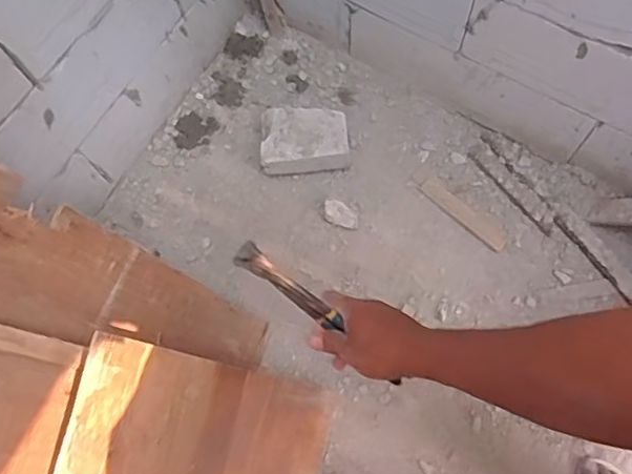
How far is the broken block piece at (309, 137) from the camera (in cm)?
140.1
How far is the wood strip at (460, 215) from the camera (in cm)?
139.3
